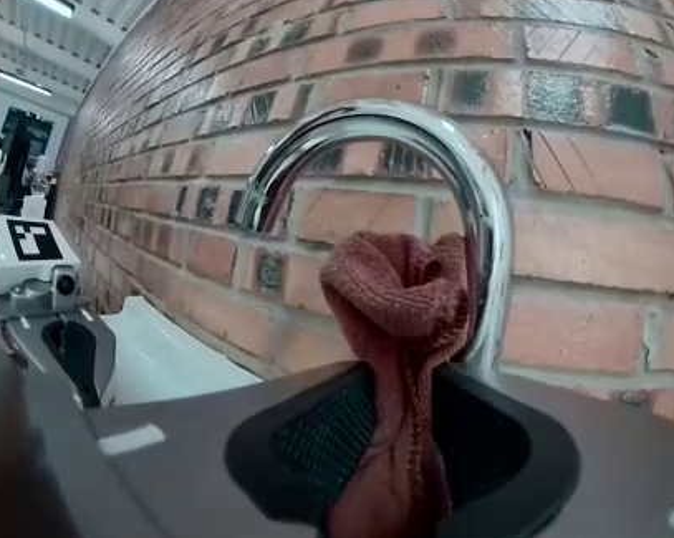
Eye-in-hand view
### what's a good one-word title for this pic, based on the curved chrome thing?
faucet

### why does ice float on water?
ice floats because it's less dense than liquid water.

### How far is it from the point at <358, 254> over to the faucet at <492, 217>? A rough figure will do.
approximately 0.06 metres

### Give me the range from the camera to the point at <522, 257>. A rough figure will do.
approximately 0.14 metres

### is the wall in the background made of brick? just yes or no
yes

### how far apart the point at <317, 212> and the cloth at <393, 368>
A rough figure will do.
approximately 0.16 metres

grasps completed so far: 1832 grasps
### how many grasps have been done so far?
1832 grasps have been completed so far.

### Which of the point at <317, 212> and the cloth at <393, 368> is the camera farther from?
the point at <317, 212>

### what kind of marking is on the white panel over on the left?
it has a black and white square marker that looks like a simple code tag.

